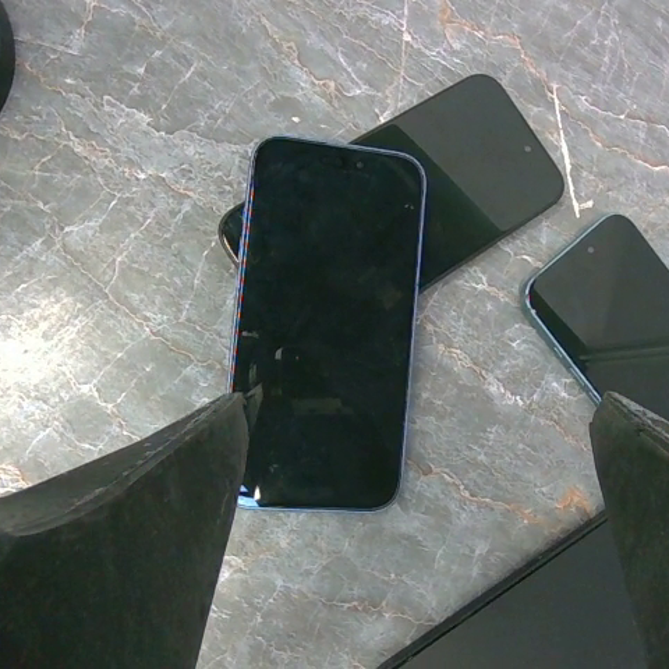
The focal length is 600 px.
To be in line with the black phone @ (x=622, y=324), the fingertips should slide 0.092 m to the right.
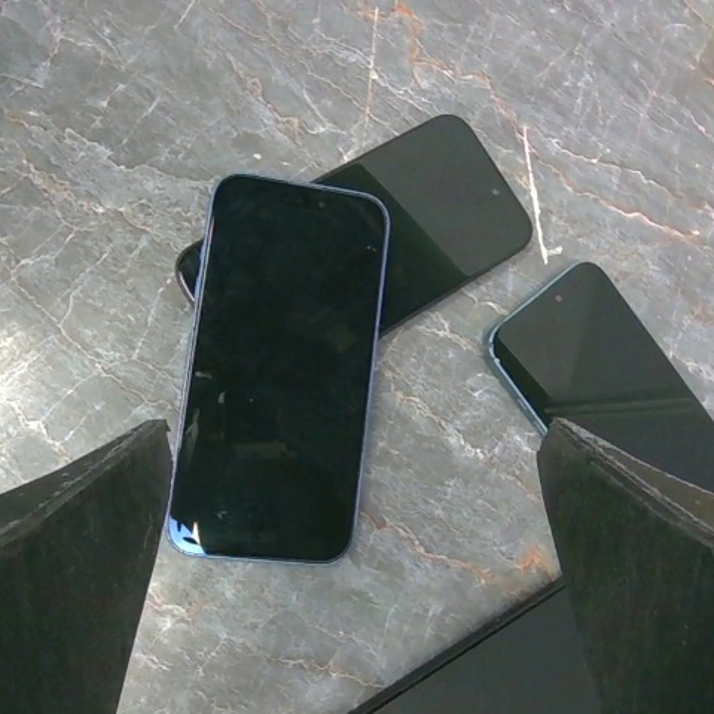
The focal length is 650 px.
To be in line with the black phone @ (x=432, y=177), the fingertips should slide 0.032 m to the right.
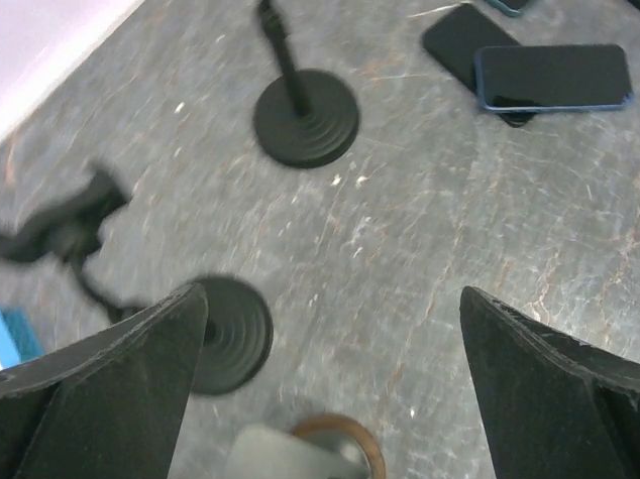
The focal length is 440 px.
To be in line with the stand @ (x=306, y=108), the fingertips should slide 0.029 m to the left.
